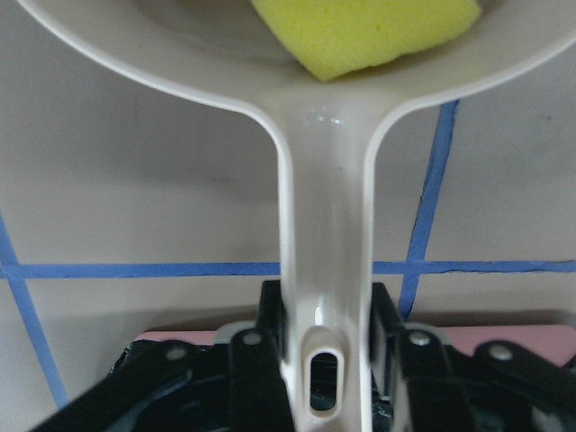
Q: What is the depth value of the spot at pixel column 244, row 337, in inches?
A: ~4.1 inches
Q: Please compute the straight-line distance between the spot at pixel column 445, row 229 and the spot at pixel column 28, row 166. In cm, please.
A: ~22.3 centimetres
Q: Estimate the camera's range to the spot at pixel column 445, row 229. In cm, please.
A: ~23.7 centimetres
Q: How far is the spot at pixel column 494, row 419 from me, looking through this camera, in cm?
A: ~10.0 centimetres
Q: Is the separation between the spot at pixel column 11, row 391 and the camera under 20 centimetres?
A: No
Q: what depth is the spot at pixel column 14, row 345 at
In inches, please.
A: ~10.0 inches
